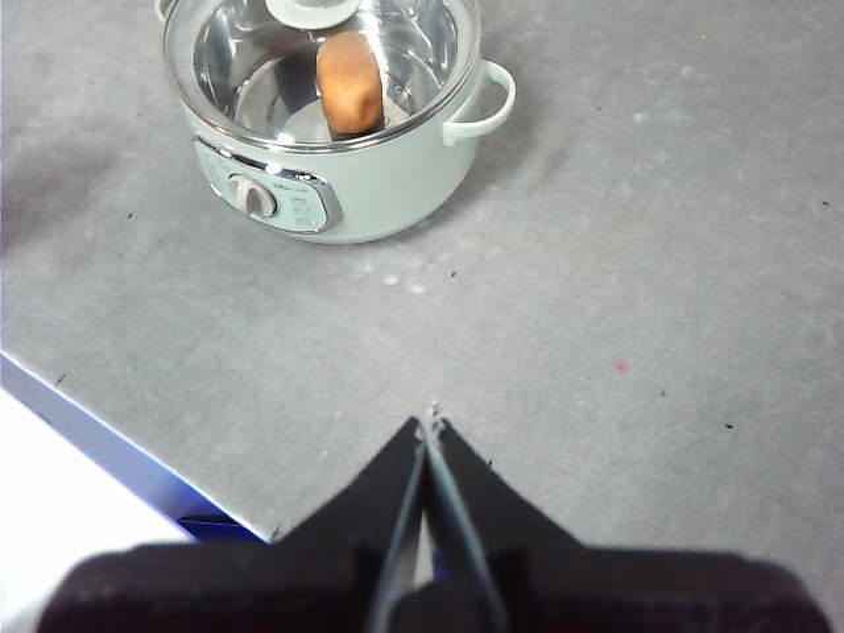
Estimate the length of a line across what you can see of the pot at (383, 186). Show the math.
Physical size ≈ 23.4 cm
Opposite edges: (186, 121), (504, 121)
Apparent size = 504 − 186 = 318 px
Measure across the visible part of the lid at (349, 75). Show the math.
Physical size ≈ 21.9 cm
Opposite edges: (173, 75), (468, 75)
Apparent size = 468 − 173 = 295 px
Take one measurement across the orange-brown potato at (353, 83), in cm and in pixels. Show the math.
Physical size ≈ 5.0 cm
Opposite edges: (319, 90), (380, 78)
Apparent size = √((380 − 319)² + (90 − 78)²) = 62 px
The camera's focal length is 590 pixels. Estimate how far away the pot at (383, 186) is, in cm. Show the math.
Distance = focal length × physical size / apparent size = 590 × 23.4 / 318 = 43.4 cm
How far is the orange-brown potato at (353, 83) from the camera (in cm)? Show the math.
Distance = focal length × physical size / apparent size = 590 × 5.0 / 62 = 47.6 cm
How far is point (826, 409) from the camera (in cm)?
46.1
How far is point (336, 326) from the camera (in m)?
0.494
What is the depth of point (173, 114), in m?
0.591
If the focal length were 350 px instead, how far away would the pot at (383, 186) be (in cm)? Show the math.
Distance = focal length × physical size / apparent size = 350 × 23.4 / 318 = 25.8 cm
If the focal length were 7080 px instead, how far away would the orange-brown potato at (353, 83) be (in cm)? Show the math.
Distance = focal length × physical size / apparent size = 7080 × 5.0 / 62 = 571.0 cm
